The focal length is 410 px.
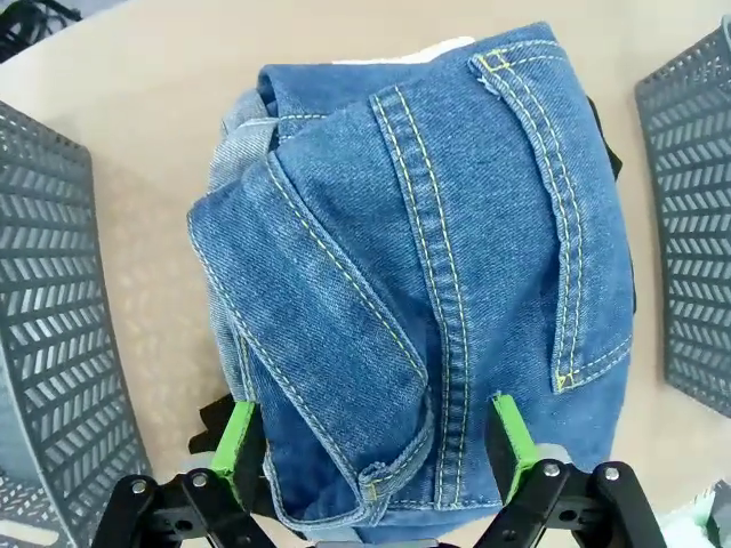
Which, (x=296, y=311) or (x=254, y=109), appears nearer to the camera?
(x=296, y=311)

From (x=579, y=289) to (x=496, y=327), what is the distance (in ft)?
0.108

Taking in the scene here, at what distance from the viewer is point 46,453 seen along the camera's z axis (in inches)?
6.16

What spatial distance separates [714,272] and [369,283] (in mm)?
272

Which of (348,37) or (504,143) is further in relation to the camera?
(348,37)

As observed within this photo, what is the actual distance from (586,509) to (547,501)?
0.015 meters

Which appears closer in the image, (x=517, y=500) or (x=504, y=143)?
(x=517, y=500)

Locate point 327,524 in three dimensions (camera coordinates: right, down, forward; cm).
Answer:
(-1.5, 10.7, 15.7)

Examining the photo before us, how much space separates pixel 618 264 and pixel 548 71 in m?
0.076

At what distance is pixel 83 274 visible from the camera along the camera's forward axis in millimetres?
238

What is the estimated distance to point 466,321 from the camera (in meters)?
0.141

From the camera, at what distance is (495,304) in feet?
0.448

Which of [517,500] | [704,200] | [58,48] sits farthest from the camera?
[58,48]

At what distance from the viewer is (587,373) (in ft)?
0.474

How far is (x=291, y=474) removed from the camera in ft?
0.541

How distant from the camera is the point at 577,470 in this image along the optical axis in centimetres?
9.2

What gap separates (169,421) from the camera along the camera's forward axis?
27.5 centimetres

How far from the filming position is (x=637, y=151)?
283 millimetres

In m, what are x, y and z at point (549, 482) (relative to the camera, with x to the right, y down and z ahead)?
(0.047, 0.051, 0.087)

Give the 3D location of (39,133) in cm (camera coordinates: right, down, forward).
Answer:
(-20.0, -8.9, 18.9)

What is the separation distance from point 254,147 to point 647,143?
0.316 meters

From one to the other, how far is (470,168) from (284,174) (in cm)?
5.9

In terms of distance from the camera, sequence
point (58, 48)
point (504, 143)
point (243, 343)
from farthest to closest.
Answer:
point (58, 48) → point (243, 343) → point (504, 143)
